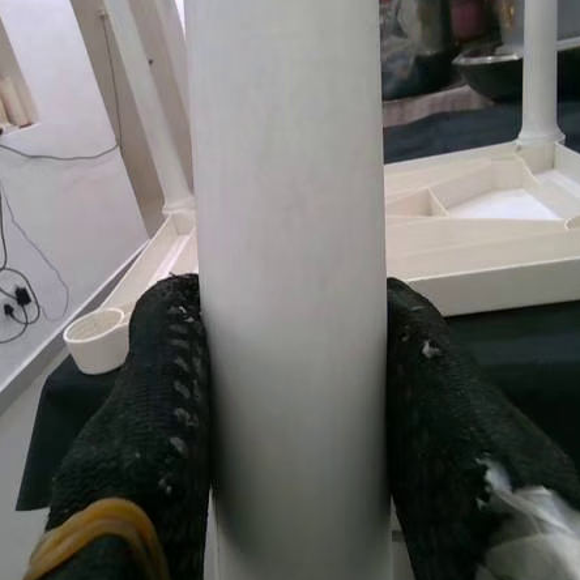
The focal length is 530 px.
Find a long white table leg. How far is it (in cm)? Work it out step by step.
Position in the image: (286, 227)
Endpoints: (200, 283), (385, 277)
Apparent span = √((385 − 200)² + (283 − 277)²) = 185 px
Actual span ≈ 2.7 cm
Depth = focal length × actual span ÷ apparent span = 530 × 2.7 ÷ 185 = 7.7 cm
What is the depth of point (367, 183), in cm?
7.5
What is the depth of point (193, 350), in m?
0.074
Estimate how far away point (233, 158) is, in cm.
7.3
